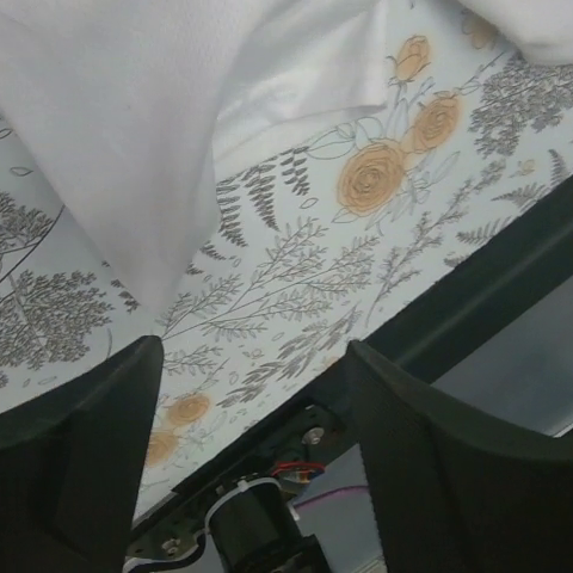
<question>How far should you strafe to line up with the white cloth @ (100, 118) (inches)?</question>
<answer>2.0 in left</answer>
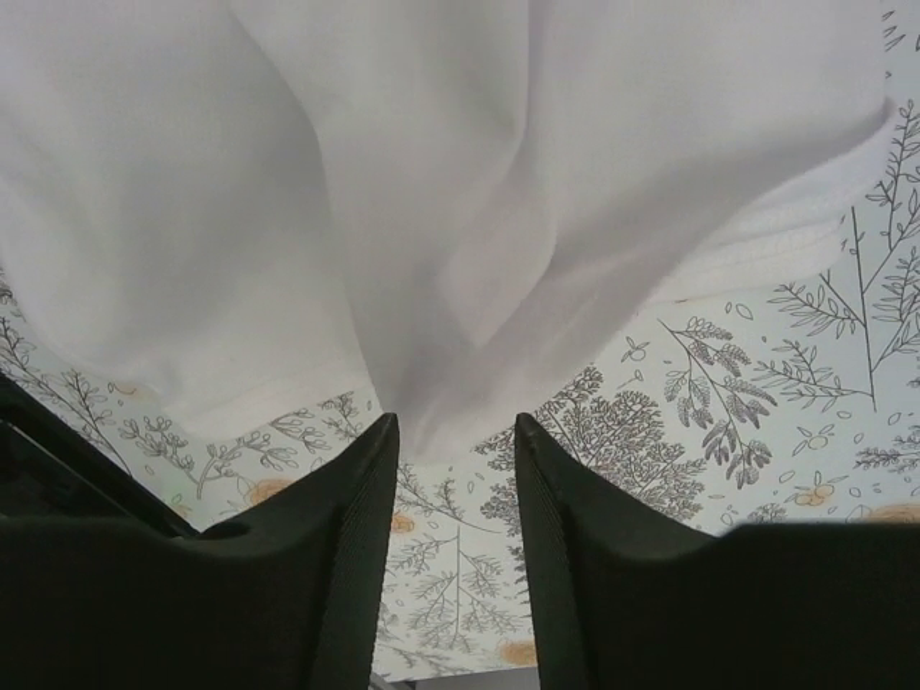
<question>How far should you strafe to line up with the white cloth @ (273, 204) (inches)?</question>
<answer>2.3 in left</answer>
